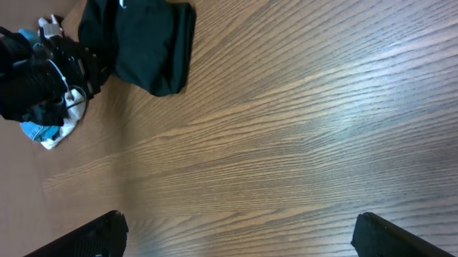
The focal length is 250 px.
Measured at the fingertips, my distance to the black fabric near x=138, y=36 is 0.429 m.
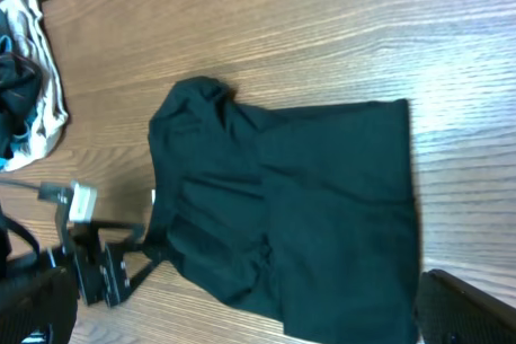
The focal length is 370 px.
Measured at the fingertips, my distance to the black fabric near x=283, y=227 is 0.303 m.
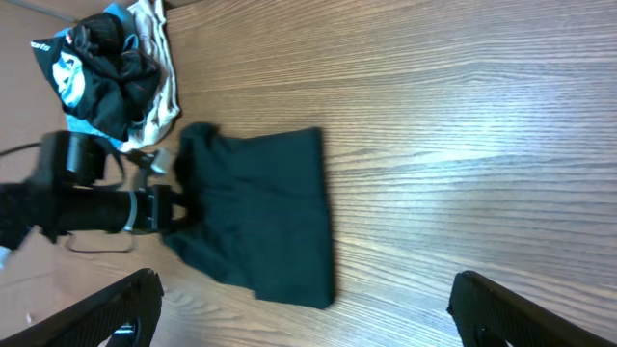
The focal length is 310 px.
Measured at the fingertips, my distance to the cloth near x=255, y=240 is 0.414 m.
